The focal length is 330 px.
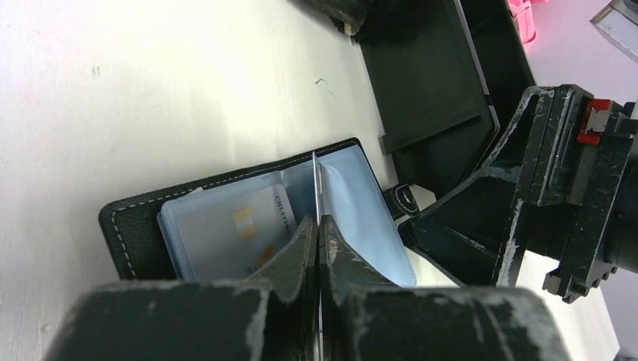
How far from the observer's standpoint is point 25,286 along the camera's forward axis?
0.101 meters

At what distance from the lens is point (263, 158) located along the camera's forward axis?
0.559ft

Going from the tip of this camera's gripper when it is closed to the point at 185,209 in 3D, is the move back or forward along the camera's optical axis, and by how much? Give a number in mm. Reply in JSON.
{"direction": "back", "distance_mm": 31}

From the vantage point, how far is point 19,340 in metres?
0.098

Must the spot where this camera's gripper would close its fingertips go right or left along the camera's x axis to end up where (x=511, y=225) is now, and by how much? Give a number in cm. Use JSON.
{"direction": "right", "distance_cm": 8.3}

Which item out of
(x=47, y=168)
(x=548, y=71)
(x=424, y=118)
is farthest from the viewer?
(x=548, y=71)

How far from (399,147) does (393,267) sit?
86 millimetres

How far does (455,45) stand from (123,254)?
19.9 centimetres

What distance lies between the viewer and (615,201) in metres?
0.140

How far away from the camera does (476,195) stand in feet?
0.541

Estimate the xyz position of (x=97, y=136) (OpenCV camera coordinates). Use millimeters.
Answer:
(-88, -17, 125)

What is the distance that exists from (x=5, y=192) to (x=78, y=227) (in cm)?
2.3

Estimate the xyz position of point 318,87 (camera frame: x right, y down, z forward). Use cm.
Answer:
(-0.4, -6.1, 21.3)

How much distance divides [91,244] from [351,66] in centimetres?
19.6

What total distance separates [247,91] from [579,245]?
6.98 inches

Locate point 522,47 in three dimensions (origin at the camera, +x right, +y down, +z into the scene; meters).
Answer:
(0.163, -0.110, 0.264)

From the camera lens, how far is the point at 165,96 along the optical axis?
14.6cm

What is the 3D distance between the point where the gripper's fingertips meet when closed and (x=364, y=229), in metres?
0.042

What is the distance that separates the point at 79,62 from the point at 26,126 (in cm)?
3.3

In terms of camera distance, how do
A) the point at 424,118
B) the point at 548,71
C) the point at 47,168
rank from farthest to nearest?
the point at 548,71 > the point at 424,118 > the point at 47,168

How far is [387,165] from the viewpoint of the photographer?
236 millimetres

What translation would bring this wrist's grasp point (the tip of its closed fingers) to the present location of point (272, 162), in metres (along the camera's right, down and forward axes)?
(-0.025, -0.028, 0.018)

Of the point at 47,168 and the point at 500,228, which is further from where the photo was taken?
the point at 500,228

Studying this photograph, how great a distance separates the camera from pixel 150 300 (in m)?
0.032

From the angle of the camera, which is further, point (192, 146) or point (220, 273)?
point (192, 146)

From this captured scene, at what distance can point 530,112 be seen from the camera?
5.53 inches

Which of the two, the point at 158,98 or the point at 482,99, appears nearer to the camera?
the point at 158,98
